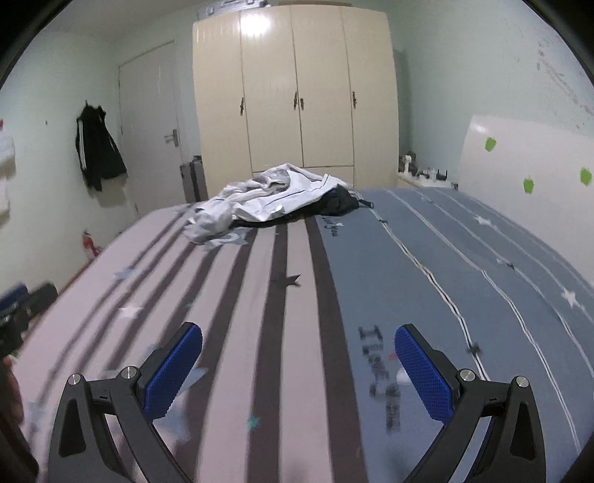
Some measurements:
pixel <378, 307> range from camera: 41.1 centimetres
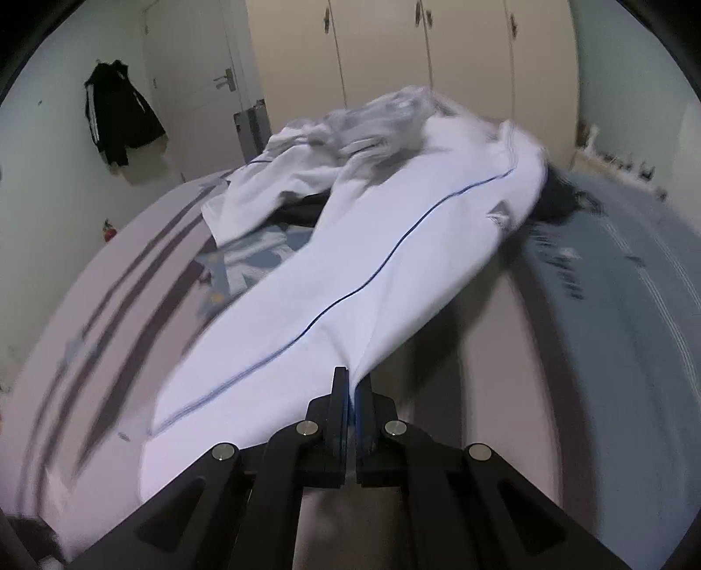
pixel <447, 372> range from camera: 16.8 centimetres
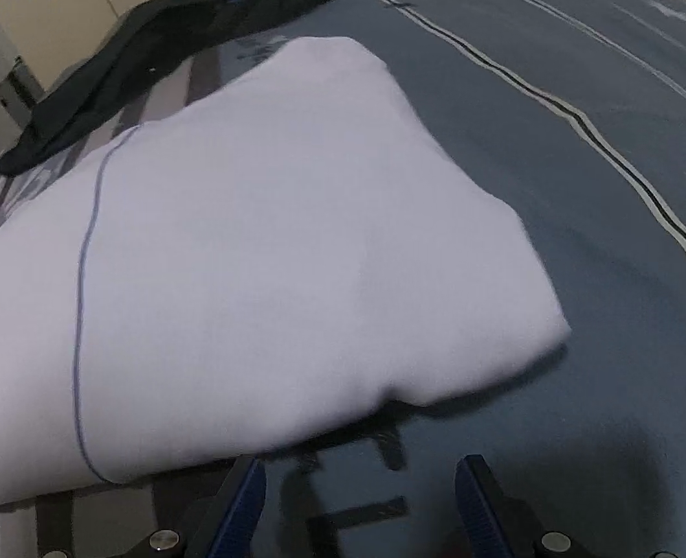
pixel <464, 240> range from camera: 14.2 centimetres
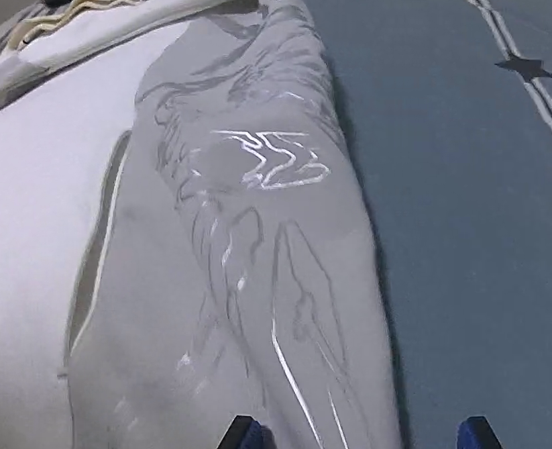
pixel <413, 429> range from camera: 10.8 centimetres
